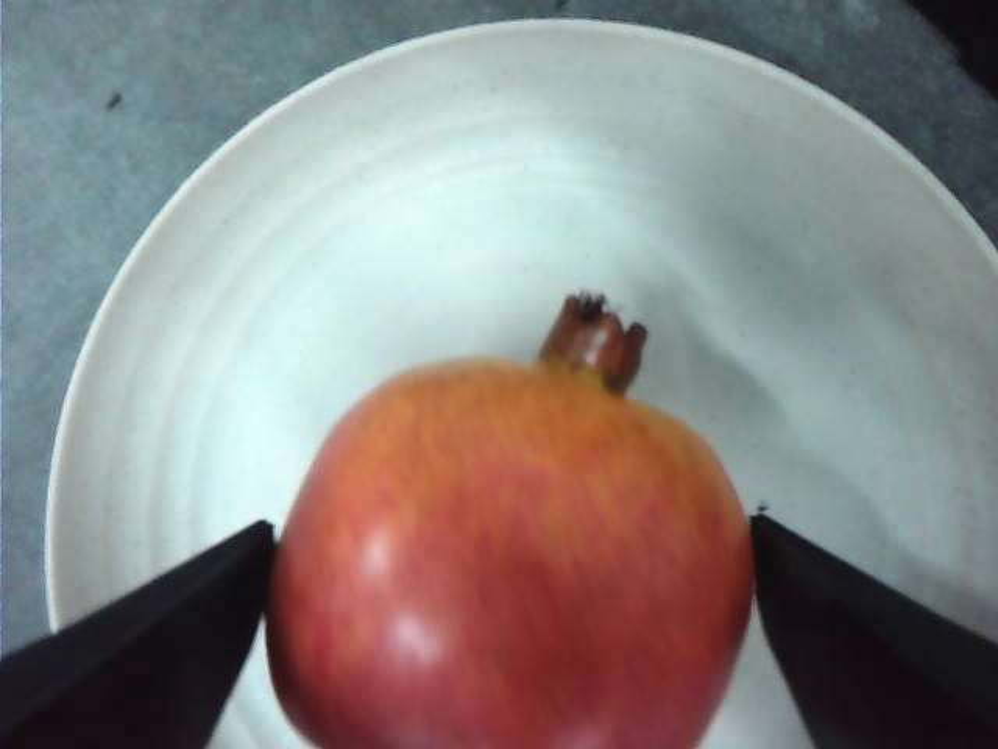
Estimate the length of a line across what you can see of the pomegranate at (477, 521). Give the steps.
True span: about 6.8 cm
Edge pixels: (287, 521), (746, 521)
Span in pixels = 746 - 287 = 459 px
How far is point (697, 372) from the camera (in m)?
0.153
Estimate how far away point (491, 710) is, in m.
0.082
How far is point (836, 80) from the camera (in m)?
0.156
